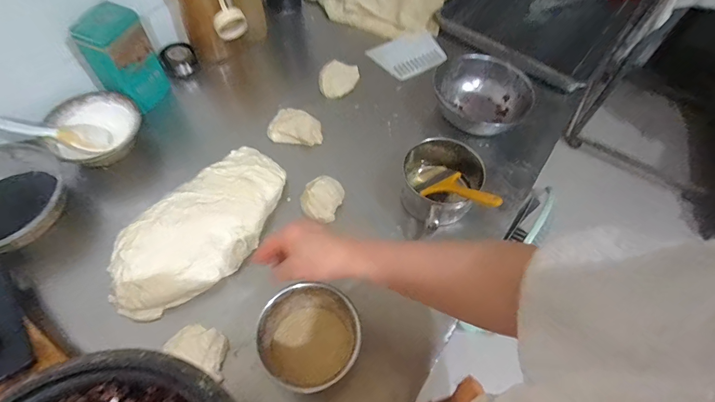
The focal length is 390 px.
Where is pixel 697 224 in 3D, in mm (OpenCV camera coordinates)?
(1156, 79, 1321)

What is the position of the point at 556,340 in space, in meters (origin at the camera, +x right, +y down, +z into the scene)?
(0.134, 0.094, 0.262)

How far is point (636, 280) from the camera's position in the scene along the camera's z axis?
0.224 metres

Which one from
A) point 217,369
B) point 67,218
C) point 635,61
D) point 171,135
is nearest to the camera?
point 217,369

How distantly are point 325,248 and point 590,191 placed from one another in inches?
57.42

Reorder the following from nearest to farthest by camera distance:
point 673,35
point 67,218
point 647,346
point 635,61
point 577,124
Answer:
point 647,346 < point 67,218 < point 673,35 < point 635,61 < point 577,124

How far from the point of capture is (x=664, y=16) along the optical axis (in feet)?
3.356

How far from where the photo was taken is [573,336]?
0.248m

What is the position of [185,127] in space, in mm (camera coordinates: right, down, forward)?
(-383, -163, 863)

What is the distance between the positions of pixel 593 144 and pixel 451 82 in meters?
0.971

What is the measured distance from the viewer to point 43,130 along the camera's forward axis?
67.1cm

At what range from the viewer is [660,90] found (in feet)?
4.528

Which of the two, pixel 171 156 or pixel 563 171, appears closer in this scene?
pixel 171 156

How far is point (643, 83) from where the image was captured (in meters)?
1.396

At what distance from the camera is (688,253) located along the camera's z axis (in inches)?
8.16

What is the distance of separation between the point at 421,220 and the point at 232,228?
315 millimetres

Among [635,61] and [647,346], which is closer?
[647,346]

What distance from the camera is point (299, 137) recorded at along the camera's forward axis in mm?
740

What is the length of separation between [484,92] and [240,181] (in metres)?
0.522

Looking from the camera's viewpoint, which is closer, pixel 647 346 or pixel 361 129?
pixel 647 346

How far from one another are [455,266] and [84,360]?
1.213 feet

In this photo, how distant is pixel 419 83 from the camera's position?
2.730 ft

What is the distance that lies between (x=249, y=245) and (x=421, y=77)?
0.508 meters
